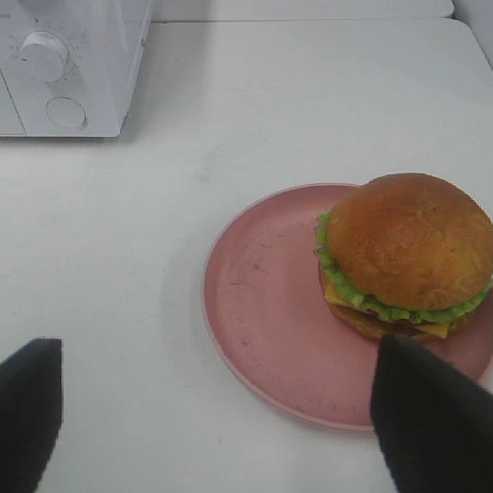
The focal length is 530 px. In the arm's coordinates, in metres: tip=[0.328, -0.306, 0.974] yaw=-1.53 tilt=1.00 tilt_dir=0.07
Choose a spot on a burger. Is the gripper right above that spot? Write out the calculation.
Burger: at (409, 257)
Where the gripper would land: below the picture
Gap right in the picture ≈ 0.113 m
Gap up in the picture ≈ 0.134 m
Picture right, in the arm's axes = (cos(yaw), sin(yaw)) = (cos(-1.53), sin(-1.53)) = (0.041, -0.999)
Picture up, in the arm's axes = (-sin(yaw), cos(yaw)) = (0.999, 0.041)
Move = gap right × picture right + gap up × picture up = 0.113 × (0.041, -0.999) + 0.134 × (0.999, 0.041) = (0.138, -0.107) m
Goal = tip + move = (0.328, -0.306) + (0.138, -0.107) = (0.466, -0.413) m
Distance to move = √(0.138² + (-0.107)²) = 0.175 m
Lined up (within 0.02 m)? 0.175 ≥ 0.02, so no
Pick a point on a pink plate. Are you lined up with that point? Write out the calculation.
Pink plate: at (261, 320)
Where the gripper would land: below the picture
Gap right in the picture ≈ 0.029 m
Gap up in the picture ≈ 0.137 m
Picture right, in the arm's axes = (cos(yaw), sin(yaw)) = (cos(-1.53), sin(-1.53)) = (0.041, -0.999)
Picture up, in the arm's axes = (-sin(yaw), cos(yaw)) = (0.999, 0.041)
Move = gap right × picture right + gap up × picture up = 0.029 × (0.041, -0.999) + 0.137 × (0.999, 0.041) = (0.138, -0.023) m
Goal = tip + move = (0.328, -0.306) + (0.138, -0.023) = (0.466, -0.329) m
Distance to move = √(0.138² + (-0.023)²) = 0.140 m
Lined up (within 0.02 m)? 0.140 ≥ 0.02, so no
